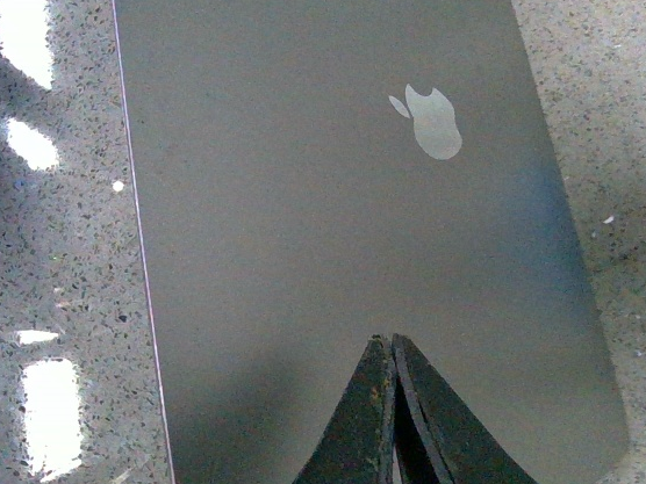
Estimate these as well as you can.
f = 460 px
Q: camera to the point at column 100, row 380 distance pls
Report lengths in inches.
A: It's roughly 9 in from the lens.
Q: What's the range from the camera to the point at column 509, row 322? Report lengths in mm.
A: I'd estimate 226 mm.
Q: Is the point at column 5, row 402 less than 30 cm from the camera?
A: yes
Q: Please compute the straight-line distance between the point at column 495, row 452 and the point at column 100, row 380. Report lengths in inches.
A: Around 8 in.
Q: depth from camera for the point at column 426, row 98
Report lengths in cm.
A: Depth: 24 cm.
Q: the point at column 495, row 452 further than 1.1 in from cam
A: yes
